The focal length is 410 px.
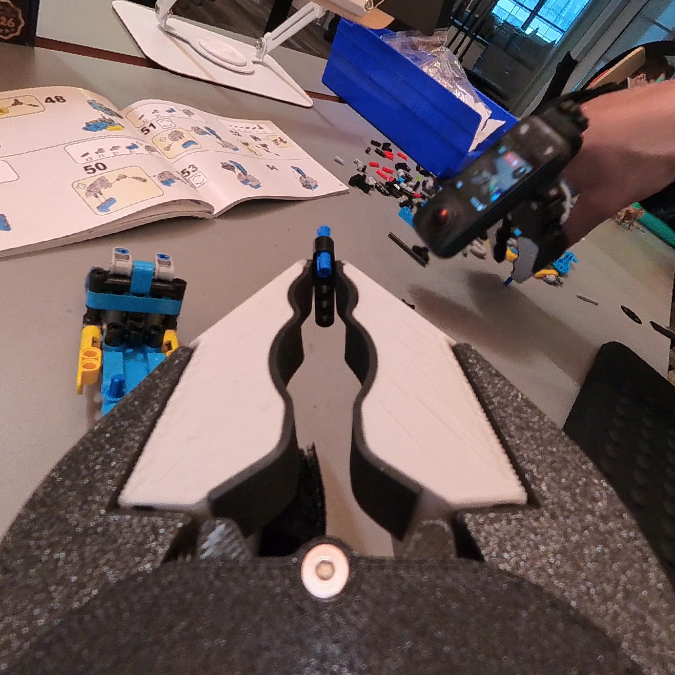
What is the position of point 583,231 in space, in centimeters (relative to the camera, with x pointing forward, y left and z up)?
(32.6, -19.6, 8.7)

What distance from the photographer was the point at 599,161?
0.927 feet

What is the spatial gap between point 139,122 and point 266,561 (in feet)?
1.162

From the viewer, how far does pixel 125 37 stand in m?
0.410

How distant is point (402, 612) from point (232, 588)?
0.020 metres

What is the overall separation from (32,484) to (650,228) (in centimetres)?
159.0

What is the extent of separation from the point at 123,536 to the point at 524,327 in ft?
1.366

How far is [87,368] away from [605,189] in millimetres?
344

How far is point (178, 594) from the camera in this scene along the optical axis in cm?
5.2

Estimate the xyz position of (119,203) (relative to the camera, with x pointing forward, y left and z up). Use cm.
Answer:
(23.3, 12.8, 8.0)

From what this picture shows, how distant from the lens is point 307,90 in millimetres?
577

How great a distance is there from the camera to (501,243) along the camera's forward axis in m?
0.413

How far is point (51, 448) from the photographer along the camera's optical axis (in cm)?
15.9

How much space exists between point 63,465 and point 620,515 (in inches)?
3.46

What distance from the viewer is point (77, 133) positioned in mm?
248

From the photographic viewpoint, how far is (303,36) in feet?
11.225

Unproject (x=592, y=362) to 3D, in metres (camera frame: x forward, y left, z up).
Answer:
(0.434, -0.262, -0.021)

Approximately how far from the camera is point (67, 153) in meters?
0.239
